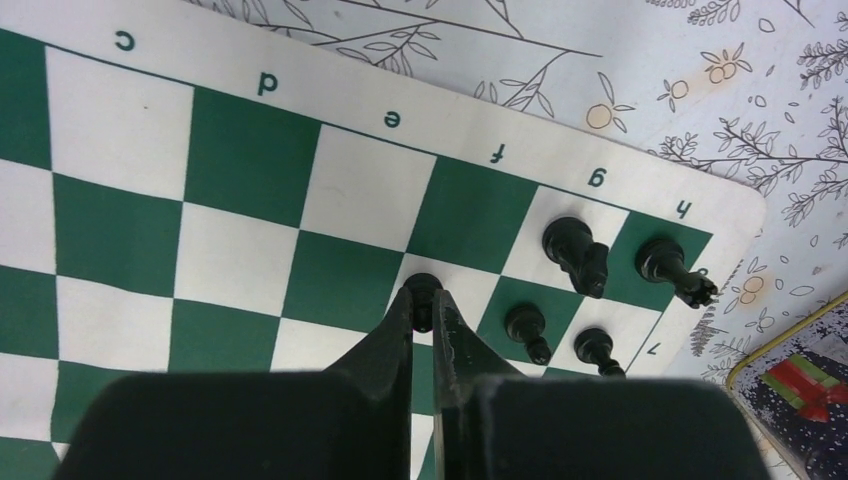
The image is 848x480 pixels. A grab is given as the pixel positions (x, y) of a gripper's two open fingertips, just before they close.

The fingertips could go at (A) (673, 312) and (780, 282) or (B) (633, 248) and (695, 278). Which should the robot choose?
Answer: B

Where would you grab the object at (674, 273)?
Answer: [[659, 202], [662, 324]]

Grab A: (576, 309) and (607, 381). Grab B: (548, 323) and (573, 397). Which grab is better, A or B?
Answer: A

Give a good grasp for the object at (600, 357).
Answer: [[579, 324], [606, 368]]

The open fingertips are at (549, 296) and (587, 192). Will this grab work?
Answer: Yes

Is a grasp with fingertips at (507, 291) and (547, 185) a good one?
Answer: No

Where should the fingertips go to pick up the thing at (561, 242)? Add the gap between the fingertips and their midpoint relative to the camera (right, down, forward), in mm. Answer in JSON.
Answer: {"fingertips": [[539, 296], [601, 193]], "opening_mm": 43, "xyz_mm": [50, 1, 152]}

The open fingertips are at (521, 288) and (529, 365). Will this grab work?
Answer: Yes

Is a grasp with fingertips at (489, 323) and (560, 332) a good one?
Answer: Yes

